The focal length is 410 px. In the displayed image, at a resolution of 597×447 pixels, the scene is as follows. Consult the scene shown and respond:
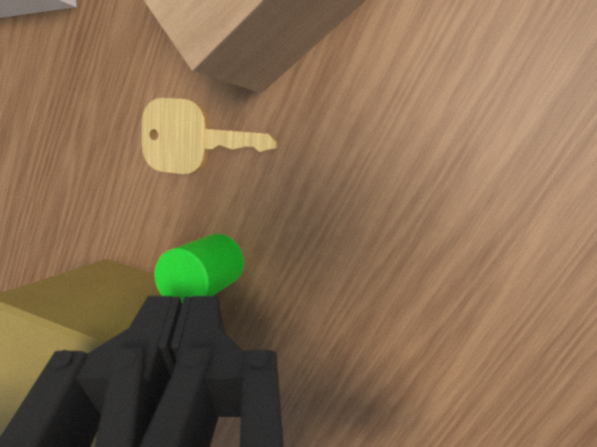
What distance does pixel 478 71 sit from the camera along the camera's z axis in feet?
0.386

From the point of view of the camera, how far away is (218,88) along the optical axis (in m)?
0.144

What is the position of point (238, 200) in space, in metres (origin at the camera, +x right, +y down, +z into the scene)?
(-0.022, -0.008, 0.148)

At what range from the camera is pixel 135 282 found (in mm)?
153

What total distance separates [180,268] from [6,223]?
11.2 cm

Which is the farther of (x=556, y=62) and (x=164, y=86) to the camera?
(x=164, y=86)

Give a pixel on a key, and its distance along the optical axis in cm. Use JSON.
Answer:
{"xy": [188, 136], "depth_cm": 14.7}

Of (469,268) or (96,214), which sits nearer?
(469,268)

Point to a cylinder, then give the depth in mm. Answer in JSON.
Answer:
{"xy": [199, 267], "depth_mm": 127}

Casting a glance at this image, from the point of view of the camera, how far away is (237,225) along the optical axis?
150 mm

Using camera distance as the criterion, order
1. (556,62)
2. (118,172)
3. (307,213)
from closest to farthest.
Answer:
(556,62) < (307,213) < (118,172)

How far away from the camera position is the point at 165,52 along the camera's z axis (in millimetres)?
148

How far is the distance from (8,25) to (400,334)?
19.4 cm

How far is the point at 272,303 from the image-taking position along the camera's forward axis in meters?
0.151

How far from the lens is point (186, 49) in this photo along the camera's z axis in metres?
0.099

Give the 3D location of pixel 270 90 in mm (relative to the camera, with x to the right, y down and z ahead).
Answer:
(-9, -44, 138)

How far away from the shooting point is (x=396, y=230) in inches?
5.21
